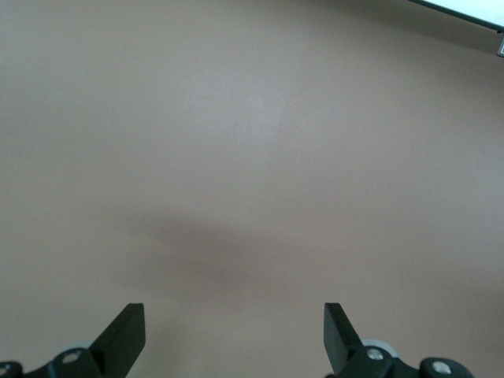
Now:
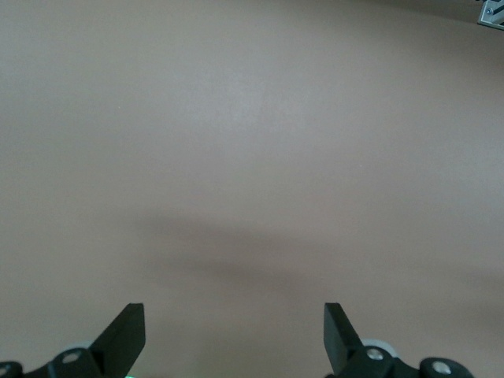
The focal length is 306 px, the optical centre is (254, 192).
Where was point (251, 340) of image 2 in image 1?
[253, 354]
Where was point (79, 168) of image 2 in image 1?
[92, 170]
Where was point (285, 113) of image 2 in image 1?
[303, 130]
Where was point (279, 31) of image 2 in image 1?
[303, 49]
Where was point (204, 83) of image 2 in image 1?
[225, 95]
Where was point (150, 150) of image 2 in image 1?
[165, 157]
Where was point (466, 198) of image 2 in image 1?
[475, 226]
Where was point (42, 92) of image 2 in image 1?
[62, 92]
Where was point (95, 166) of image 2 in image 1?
[109, 170]
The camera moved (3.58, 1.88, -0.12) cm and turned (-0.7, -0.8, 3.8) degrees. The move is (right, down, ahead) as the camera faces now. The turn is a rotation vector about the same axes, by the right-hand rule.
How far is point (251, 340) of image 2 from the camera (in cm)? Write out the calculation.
In image 1: (253, 354)
Lens distortion: small
Without the rotation = (253, 354) rotated by (0.7, 0.8, -3.8) degrees = (268, 349)
Disparity in x = 268 − 251 = 17 px
Pixels from centre = 268 − 254 = 14 px
Depth = (focal length × move right − pixels from centre × move ahead) ÷ disparity = (306 × 3.58 − 14 × (-0.12)) ÷ 17 = (1095.48 − (-1.68)) ÷ 17 = 1097.16 ÷ 17 = 64.5 cm
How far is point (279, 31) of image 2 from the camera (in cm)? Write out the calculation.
In image 1: (303, 49)
Lens distortion: small
Without the rotation = (303, 49) rotated by (0.7, 0.8, -3.8) degrees = (298, 41)
Disparity in x = 298 − 279 = 19 px
Pixels from centre = 298 − 254 = 44 px
Depth = (focal length × move right − pixels from centre × move ahead) ÷ disparity = (306 × 3.58 − 44 × (-0.12)) ÷ 19 = (1095.48 − (-5.28)) ÷ 19 = 1100.76 ÷ 19 = 57.9 cm
